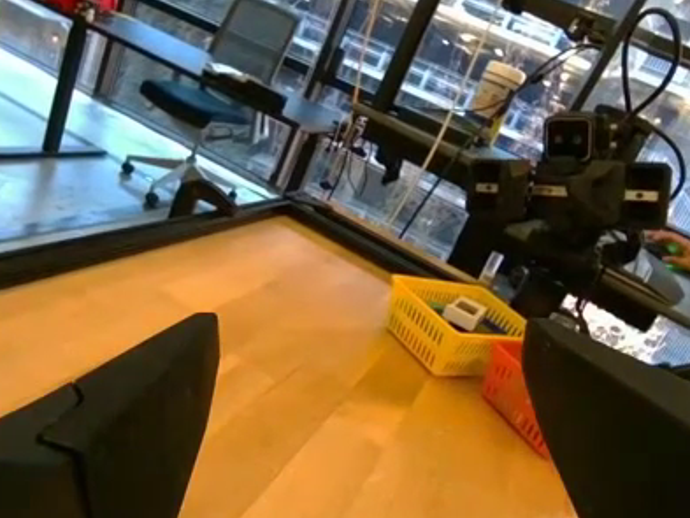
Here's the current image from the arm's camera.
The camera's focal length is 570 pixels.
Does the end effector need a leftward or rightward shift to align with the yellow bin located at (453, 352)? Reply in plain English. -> In the photo, the yellow bin is found to the right of the gripper.
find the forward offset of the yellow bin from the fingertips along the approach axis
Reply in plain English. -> Counting only the direction the gripper points, the yellow bin is ahead of the jaw tips by 14.6 inches.
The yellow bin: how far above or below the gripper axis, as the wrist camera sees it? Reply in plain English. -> The vertical component of the yellow bin's offset from the gripper axis, in the wrist image, is 8.8 inches down.
